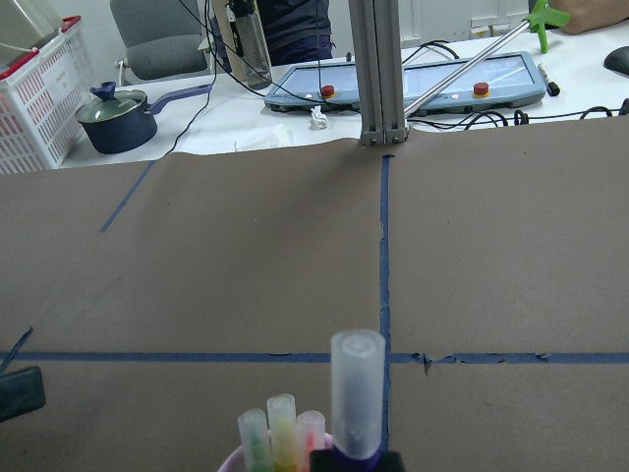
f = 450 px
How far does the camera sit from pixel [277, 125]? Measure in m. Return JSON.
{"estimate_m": 1.015}
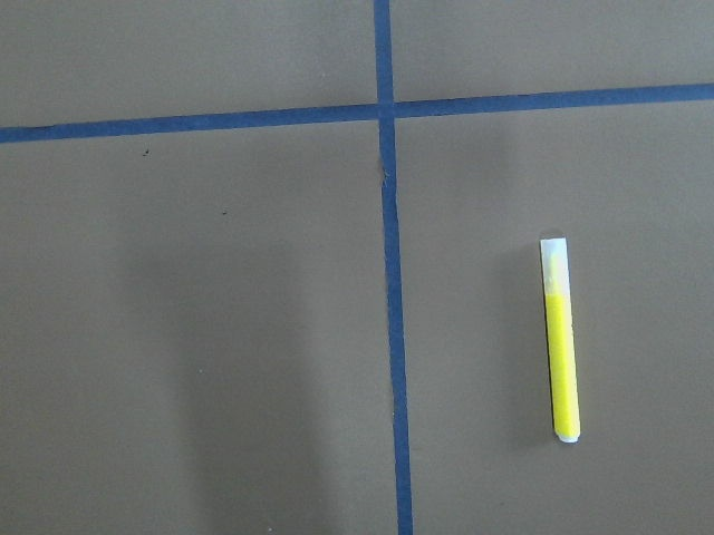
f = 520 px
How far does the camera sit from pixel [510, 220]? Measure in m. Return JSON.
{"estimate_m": 0.337}
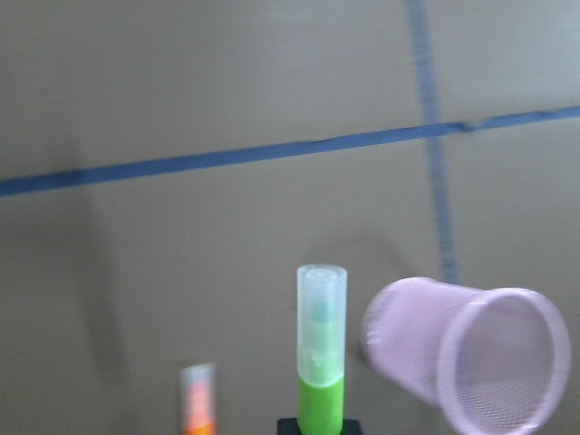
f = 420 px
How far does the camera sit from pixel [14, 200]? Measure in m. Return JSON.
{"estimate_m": 0.269}
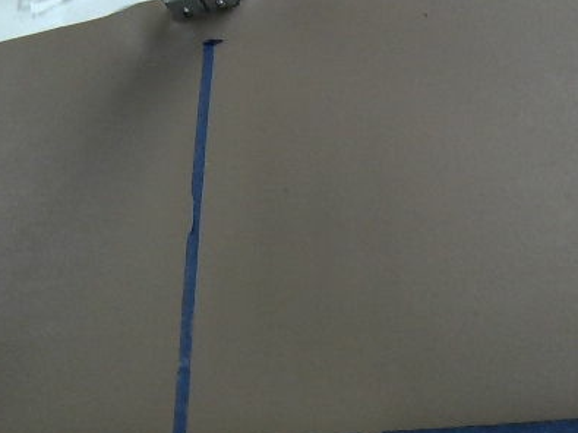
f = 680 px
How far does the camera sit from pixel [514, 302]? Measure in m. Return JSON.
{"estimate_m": 0.409}
